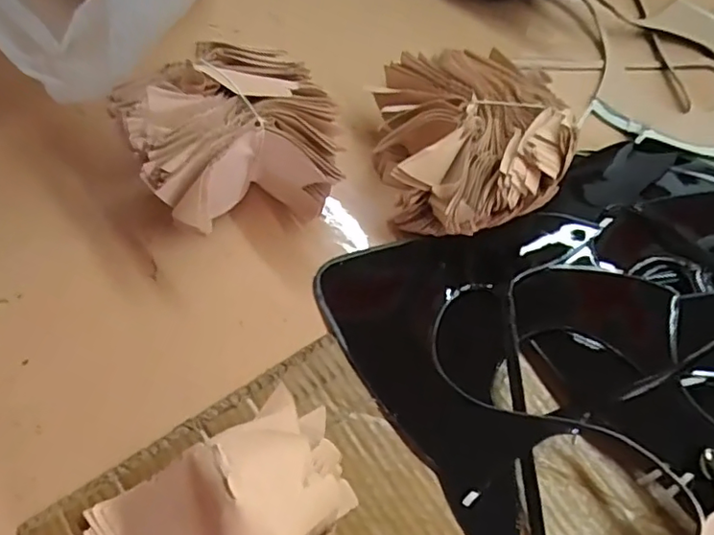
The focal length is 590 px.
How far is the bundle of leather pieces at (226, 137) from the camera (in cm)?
44.4
